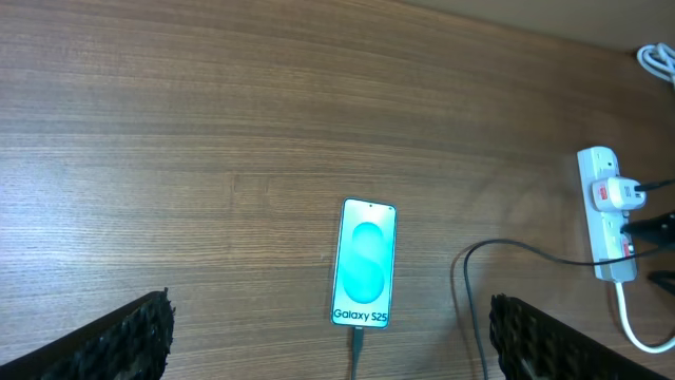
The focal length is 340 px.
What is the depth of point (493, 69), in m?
0.54
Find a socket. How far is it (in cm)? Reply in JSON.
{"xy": [598, 163], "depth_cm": 52.7}
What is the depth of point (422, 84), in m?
0.49
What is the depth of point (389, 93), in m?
0.47
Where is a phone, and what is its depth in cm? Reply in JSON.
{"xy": [366, 241], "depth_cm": 41.0}
